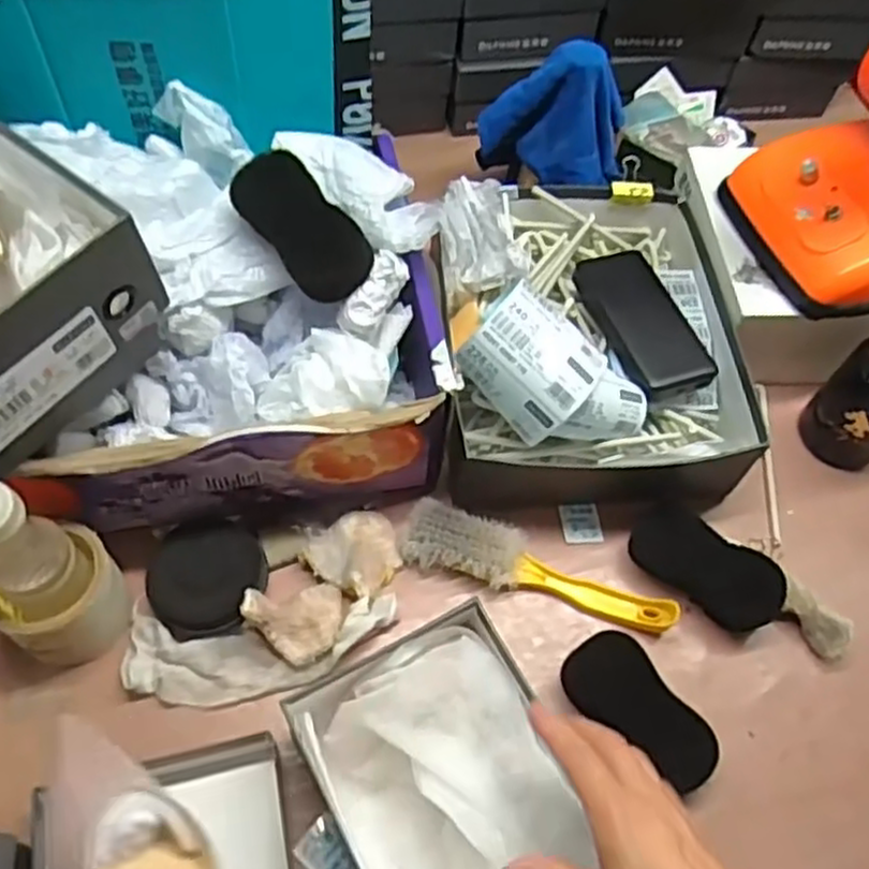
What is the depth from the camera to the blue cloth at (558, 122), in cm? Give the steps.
Opposite edges: (478, 118), (623, 118)
True size across the line of sight ≈ 14.5 cm
Size in the image = 623 − 478 = 145 px
Focal length ≈ 800 px
Distance from the camera = focal length × true size ÷ size in the image = 800 × 14.5 ÷ 145 = 80.0 cm
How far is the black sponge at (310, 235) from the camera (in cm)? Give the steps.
Opposite edges: (248, 162), (356, 289)
True size across the line of sight ≈ 12.6 cm
Size in the image = √((356 − 248)² + (289 − 162)²) = 167 px
Distance from the camera = focal length × true size ÷ size in the image = 800 × 12.6 ÷ 167 = 60.4 cm
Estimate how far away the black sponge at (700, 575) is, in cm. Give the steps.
Opposite edges: (635, 525), (781, 616)
True size across the line of sight ≈ 14.6 cm
Size in the image = √((781 − 635)² + (616 − 525)²) = 172 px
Distance from the camera = focal length × true size ÷ size in the image = 800 × 14.6 ÷ 172 = 67.9 cm
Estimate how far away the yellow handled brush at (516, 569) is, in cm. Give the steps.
Opposite edges: (406, 525), (679, 621)
True size across the line of sight ≈ 24.1 cm
Size in the image = √((679 − 406)² + (621 − 525)²) = 289 px
Distance from the camera = focal length × true size ÷ size in the image = 800 × 24.1 ÷ 289 = 66.7 cm
